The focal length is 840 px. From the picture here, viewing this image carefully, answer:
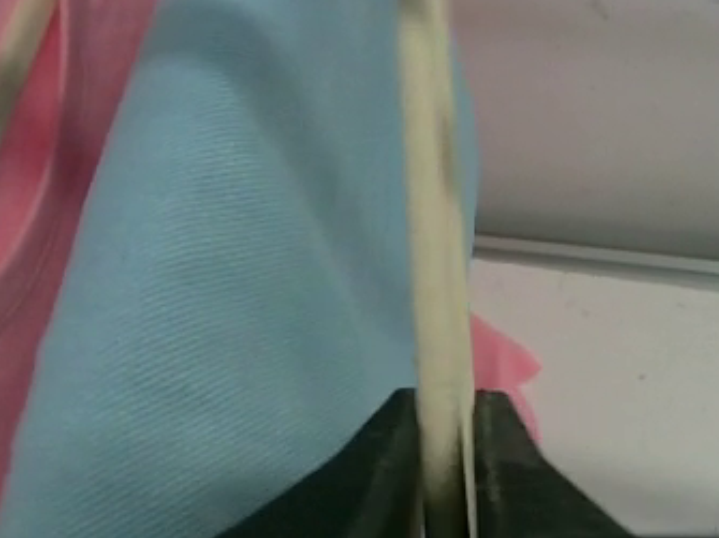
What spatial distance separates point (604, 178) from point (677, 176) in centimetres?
5.2

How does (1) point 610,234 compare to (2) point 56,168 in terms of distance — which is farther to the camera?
(1) point 610,234

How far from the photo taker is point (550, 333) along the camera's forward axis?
581 millimetres

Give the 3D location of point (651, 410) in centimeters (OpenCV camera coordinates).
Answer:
(19.3, 9.4, 53.4)

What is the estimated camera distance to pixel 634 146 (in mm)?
552

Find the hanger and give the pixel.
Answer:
[415,110]

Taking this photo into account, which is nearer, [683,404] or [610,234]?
[683,404]

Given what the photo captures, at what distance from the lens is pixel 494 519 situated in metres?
0.09

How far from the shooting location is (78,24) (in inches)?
11.30

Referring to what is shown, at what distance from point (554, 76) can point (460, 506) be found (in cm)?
44.4

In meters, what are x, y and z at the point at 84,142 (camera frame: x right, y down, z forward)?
(-0.090, -0.041, 0.295)

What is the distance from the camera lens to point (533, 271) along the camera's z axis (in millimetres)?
610

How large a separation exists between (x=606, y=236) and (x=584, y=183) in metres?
0.07

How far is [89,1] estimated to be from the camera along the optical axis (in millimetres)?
294

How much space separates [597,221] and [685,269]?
7.9 centimetres

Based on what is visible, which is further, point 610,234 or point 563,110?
point 610,234

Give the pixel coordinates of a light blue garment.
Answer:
(219, 281)

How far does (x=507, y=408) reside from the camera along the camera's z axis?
12.8cm

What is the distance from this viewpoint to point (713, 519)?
488 mm
